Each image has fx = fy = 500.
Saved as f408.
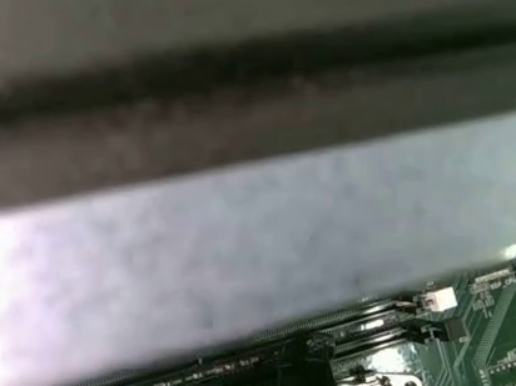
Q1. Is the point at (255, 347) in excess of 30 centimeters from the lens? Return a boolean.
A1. false

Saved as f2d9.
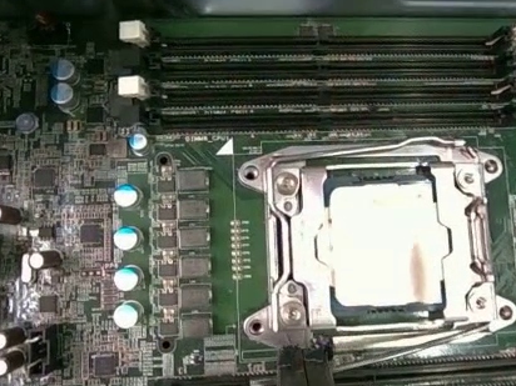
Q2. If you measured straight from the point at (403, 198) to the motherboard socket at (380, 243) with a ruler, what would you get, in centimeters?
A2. 1.8 centimeters

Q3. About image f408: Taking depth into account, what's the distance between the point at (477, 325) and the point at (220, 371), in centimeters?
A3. 9.5 centimeters

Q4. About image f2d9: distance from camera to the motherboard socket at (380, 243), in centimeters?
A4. 18.0 centimeters

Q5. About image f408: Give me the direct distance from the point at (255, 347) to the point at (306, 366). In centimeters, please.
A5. 3.8 centimeters

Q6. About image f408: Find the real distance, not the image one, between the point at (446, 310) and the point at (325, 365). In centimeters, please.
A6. 5.9 centimeters

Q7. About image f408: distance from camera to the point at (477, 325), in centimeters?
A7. 18.1 centimeters

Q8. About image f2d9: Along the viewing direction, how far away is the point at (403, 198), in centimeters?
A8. 18.2 centimeters

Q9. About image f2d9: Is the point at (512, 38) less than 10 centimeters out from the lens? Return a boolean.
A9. false

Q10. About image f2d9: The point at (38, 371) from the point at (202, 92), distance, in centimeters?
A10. 11.2 centimeters

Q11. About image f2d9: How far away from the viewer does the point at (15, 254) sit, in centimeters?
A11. 18.0 centimeters

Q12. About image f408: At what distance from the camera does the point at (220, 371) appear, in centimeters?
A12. 16.2 centimeters

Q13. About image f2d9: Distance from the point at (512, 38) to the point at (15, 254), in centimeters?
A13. 20.3 centimeters

